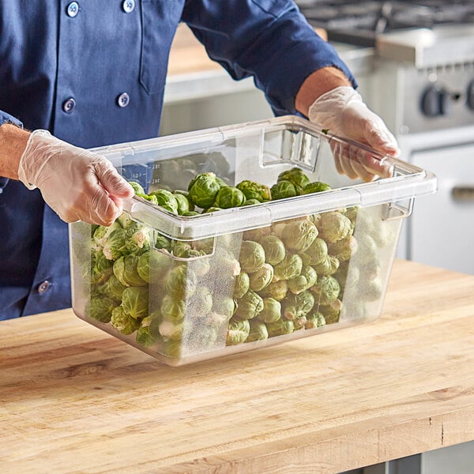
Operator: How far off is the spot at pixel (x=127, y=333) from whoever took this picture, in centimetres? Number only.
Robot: 210.6
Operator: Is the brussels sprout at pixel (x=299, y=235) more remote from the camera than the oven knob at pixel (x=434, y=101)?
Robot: No
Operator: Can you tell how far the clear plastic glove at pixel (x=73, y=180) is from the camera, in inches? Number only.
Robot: 80.5
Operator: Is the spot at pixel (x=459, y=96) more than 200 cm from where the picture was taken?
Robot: Yes
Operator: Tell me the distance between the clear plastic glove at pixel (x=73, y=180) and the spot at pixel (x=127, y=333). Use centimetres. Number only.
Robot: 22.6
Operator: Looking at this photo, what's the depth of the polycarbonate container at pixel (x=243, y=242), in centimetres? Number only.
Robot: 206.1
